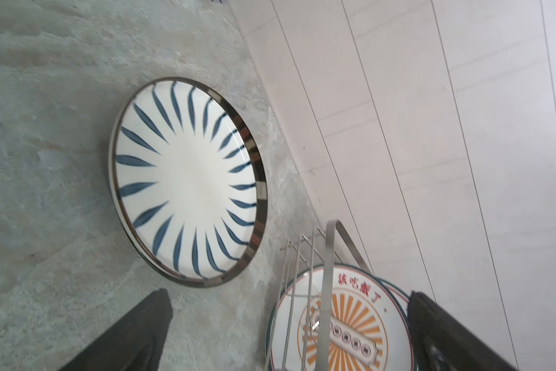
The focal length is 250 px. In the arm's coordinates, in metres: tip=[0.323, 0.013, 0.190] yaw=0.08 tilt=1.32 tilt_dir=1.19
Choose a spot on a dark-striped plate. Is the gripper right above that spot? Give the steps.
Dark-striped plate: pixel (190, 183)
Spot straight below the gripper: (47, 323)
Offset right in the image ≈ 0.067 m
Offset up in the image ≈ 0.122 m
Image right, in the arm's axes = (cos(yaw), sin(yaw)) = (cos(0.08), sin(0.08)) = (0.997, 0.080)
Image up, in the arm's axes = (-sin(yaw), cos(yaw)) = (-0.080, 0.997)
Move = offset right × image right + offset up × image up = 0.067 × (0.997, 0.080) + 0.122 × (-0.080, 0.997) = (0.057, 0.127) m
Target = tip + move = (0.323, 0.013) + (0.057, 0.127) = (0.380, 0.140) m
Distance to move = √(0.057² + 0.127²) = 0.139 m
Lined up (within 0.02 m)? 0.139 ≥ 0.02, so no
